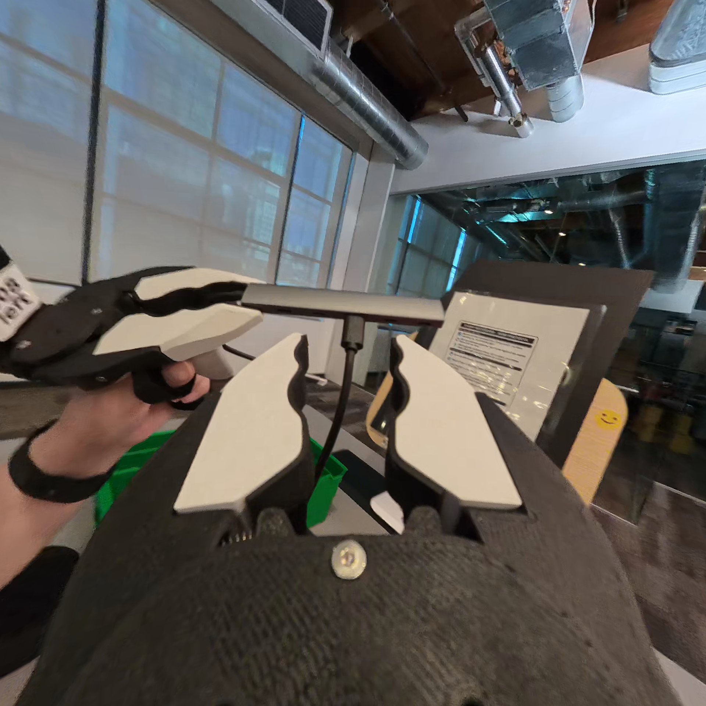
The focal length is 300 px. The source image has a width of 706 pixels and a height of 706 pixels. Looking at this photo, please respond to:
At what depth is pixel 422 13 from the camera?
2.399m

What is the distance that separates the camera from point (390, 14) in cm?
197.7

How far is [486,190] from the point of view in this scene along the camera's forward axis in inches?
138.08

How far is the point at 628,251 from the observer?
4.722 metres

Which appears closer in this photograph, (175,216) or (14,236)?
(14,236)

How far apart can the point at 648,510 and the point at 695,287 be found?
138.09 inches

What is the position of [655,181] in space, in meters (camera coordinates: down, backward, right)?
(-1.669, -2.876, 2.940)

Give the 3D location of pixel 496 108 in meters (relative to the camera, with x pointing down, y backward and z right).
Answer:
(-2.043, -2.477, 1.201)

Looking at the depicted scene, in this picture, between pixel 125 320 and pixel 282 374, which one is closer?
pixel 282 374

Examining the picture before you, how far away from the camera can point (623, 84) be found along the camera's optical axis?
2.067 meters

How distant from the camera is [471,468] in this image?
0.070m

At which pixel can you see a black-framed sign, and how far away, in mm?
(516, 363), 444 mm

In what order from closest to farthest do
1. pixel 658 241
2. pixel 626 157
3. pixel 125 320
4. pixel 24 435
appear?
pixel 125 320 → pixel 24 435 → pixel 626 157 → pixel 658 241

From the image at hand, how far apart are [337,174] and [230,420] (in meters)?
3.949

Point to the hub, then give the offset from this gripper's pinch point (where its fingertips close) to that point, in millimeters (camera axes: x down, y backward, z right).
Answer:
(343, 304), offset (-22, -29, -4)

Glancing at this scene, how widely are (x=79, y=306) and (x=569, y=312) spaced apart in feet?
1.756

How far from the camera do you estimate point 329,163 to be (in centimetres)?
333.0

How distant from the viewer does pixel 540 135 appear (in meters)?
2.423

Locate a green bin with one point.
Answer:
(130, 470)

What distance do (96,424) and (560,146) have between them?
3.244m

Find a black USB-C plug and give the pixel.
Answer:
(352,328)
